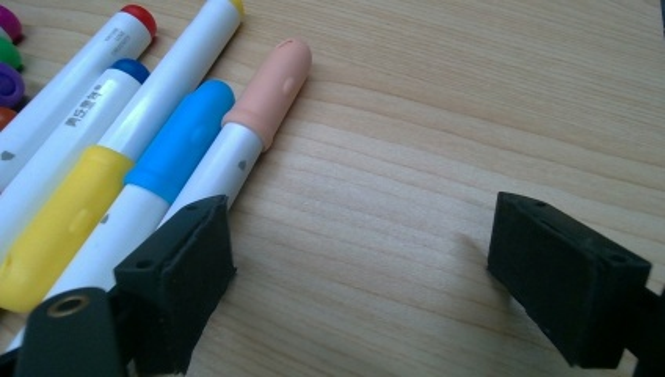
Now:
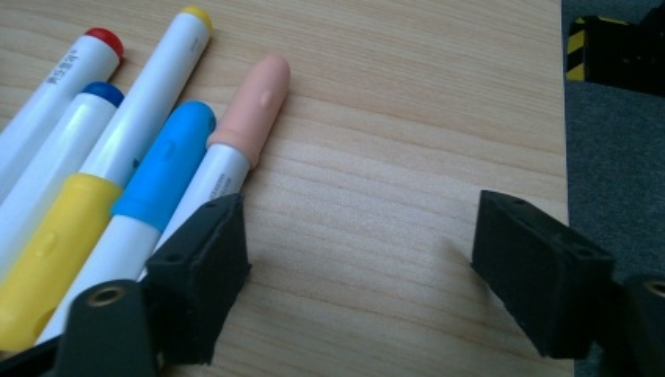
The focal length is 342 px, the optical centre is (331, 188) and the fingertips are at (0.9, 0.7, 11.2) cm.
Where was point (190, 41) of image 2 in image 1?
[219, 26]
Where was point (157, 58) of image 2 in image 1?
[184, 40]
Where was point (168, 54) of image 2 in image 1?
[196, 36]
